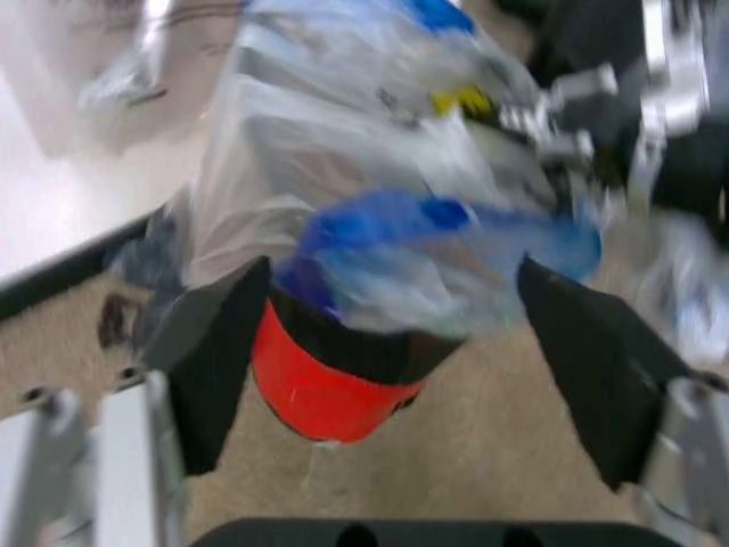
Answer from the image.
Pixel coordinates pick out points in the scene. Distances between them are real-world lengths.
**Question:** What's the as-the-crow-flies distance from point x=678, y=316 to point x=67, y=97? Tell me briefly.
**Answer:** My estimate is 85cm.

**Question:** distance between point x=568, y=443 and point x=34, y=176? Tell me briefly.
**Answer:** My estimate is 74cm.

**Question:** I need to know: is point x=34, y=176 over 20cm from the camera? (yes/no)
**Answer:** yes

